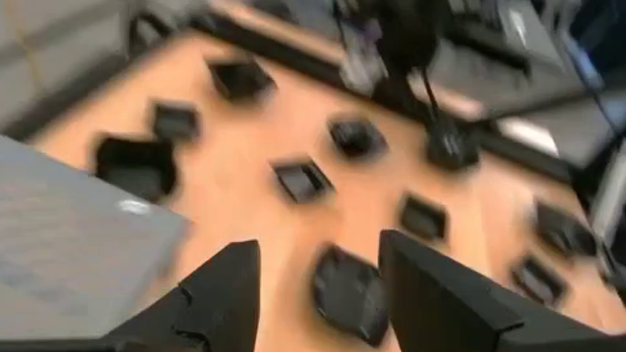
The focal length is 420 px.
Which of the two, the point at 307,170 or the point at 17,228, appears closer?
the point at 17,228

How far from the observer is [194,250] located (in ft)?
1.288

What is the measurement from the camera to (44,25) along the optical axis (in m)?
2.044

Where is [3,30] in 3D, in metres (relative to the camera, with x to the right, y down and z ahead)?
(-1.514, -0.712, 1.903)

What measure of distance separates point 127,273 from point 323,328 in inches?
9.20

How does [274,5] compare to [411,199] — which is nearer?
[411,199]

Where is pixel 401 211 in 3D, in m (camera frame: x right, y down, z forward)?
(0.108, 0.044, 0.531)

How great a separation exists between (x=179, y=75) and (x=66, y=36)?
74.21 inches

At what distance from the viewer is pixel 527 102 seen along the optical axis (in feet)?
2.284

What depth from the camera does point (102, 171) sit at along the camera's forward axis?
40.9 cm

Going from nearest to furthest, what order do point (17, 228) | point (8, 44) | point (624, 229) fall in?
point (17, 228) < point (624, 229) < point (8, 44)

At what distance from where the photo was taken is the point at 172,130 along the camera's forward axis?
1.622ft

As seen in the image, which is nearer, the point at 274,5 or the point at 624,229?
the point at 624,229

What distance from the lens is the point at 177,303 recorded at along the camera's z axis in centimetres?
6.6

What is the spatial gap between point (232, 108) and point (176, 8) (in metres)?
2.419

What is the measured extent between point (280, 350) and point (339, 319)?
5.8 cm

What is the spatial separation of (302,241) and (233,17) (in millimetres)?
511

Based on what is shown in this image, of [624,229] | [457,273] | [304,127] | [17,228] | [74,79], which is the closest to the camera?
[457,273]

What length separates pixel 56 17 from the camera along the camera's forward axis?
2.130 m

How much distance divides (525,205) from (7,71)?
2.022 metres

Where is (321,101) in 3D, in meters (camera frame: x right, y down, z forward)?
(0.012, -0.119, 0.673)

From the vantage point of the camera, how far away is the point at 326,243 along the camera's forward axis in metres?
0.458

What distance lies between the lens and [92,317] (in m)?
0.169
